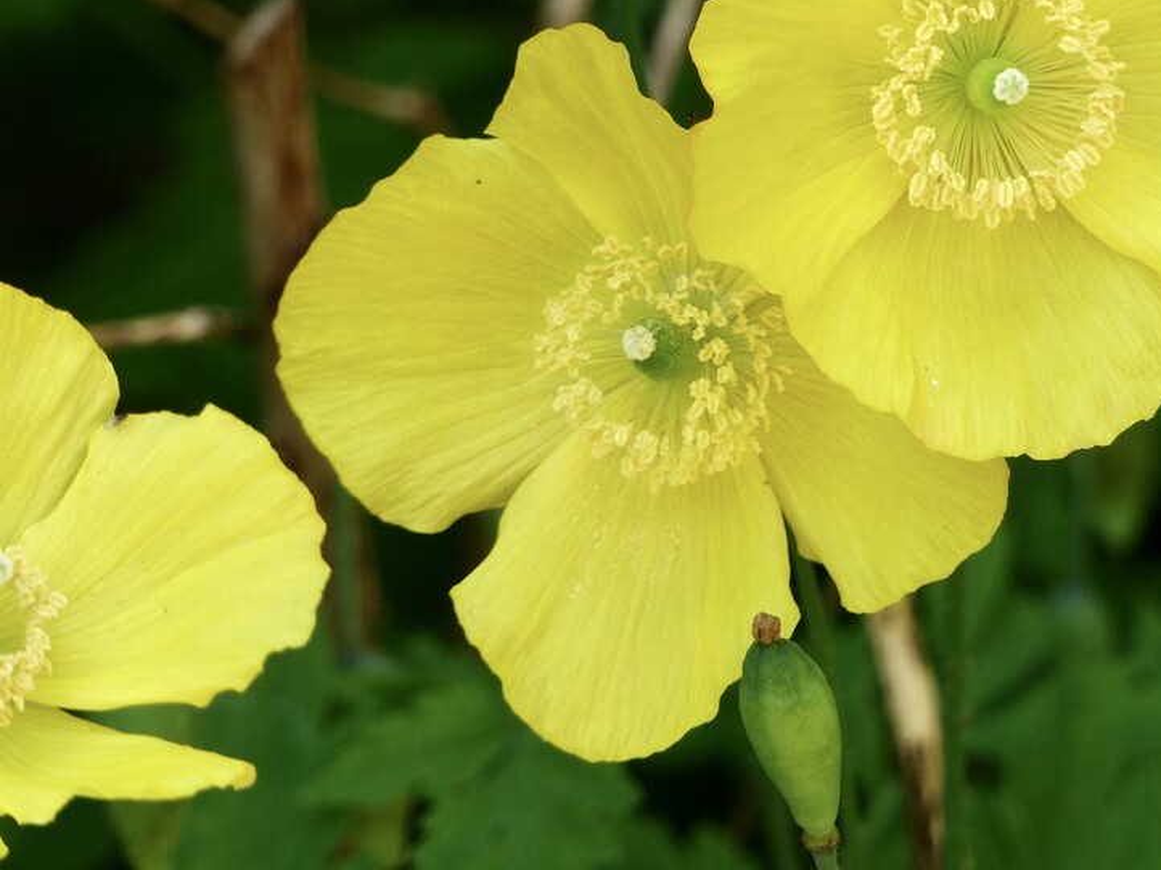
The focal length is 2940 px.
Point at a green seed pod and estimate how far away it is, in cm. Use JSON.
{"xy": [793, 727], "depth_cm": 24.2}
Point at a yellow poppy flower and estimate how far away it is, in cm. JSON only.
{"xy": [602, 410], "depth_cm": 27.2}
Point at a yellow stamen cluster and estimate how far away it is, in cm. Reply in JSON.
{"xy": [1021, 110], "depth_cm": 27.5}
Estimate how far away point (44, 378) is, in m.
0.254
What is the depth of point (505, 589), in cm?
26.4
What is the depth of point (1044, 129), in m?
0.275
